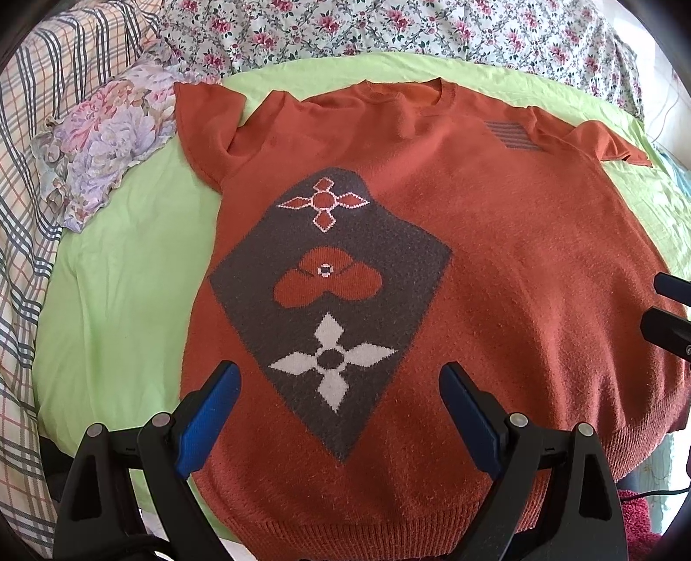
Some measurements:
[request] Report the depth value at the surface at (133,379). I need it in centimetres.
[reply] 15.4 centimetres.
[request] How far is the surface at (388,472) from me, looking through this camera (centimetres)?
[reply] 11.4 centimetres.
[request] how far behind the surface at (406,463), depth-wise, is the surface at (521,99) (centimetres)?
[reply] 24.1 centimetres.
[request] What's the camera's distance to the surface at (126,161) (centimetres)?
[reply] 33.9 centimetres.
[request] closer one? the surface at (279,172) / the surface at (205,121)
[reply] The surface at (279,172).
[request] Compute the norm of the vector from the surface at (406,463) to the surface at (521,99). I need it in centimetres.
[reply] 60.5 centimetres.
